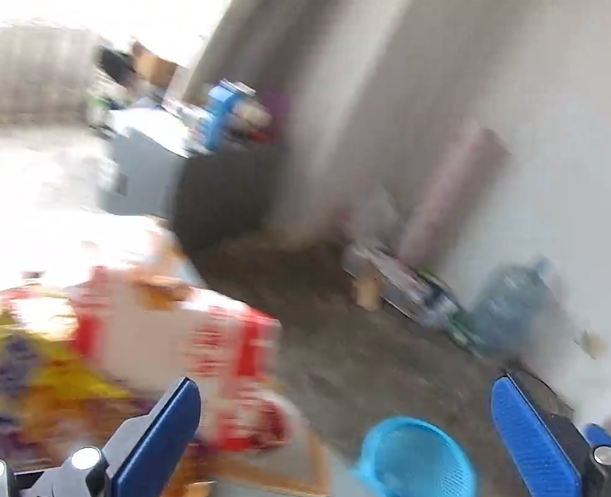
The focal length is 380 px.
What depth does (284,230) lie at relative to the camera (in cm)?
163.2

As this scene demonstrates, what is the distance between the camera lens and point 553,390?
4.610ft

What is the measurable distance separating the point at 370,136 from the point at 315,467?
1.377m

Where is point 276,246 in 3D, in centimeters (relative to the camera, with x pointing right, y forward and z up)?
(-12.0, 154.5, 0.9)

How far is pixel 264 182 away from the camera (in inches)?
56.44

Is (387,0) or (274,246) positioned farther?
(274,246)

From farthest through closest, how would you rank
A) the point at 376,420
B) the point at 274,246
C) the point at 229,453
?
1. the point at 274,246
2. the point at 376,420
3. the point at 229,453

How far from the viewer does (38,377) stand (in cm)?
19.6

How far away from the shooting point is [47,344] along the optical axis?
0.210 meters

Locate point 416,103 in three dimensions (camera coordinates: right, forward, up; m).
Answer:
(0.473, 1.534, 0.654)

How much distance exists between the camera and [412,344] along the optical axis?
131.0 cm

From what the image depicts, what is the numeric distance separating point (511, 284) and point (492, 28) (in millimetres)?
1223

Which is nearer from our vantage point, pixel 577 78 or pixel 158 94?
pixel 577 78

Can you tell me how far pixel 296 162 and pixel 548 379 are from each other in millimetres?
1532

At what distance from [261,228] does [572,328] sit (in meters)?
1.470

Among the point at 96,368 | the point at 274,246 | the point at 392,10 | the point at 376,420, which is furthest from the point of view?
the point at 274,246

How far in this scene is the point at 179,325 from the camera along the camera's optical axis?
0.288 metres

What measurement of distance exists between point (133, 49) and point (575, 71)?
2062mm

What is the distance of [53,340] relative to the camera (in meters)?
0.216

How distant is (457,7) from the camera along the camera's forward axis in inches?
49.67

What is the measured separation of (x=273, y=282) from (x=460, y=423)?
2.630 feet

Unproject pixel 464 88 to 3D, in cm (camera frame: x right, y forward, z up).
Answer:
(73.7, 157.9, 78.7)
